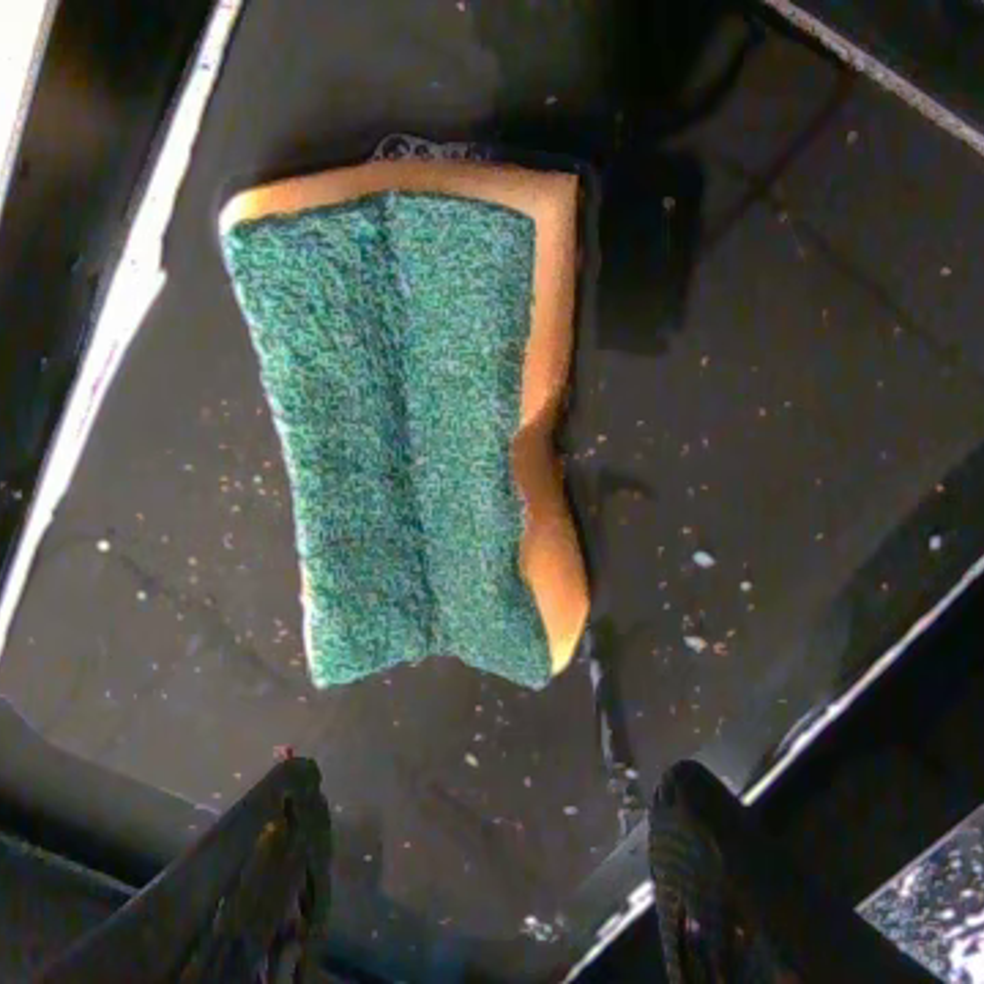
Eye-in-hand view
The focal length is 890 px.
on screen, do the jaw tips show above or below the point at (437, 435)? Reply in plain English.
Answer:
The jaw tips appear below the point at (437, 435) in the photo.
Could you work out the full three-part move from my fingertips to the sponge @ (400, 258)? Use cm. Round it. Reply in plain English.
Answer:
Roughly 1 centimetre to the left, 5 centimetres up and 6 centimetres forward.
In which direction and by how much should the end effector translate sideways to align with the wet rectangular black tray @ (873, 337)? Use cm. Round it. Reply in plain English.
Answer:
From here, 7 centimetres to the right.
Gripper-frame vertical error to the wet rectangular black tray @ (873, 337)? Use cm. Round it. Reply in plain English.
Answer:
Approximately 3 centimetres up.
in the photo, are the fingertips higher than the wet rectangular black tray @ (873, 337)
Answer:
No.
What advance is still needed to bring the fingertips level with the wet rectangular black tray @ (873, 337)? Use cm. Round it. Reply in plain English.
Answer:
The wet rectangular black tray @ (873, 337) is 9 centimetres ahead.
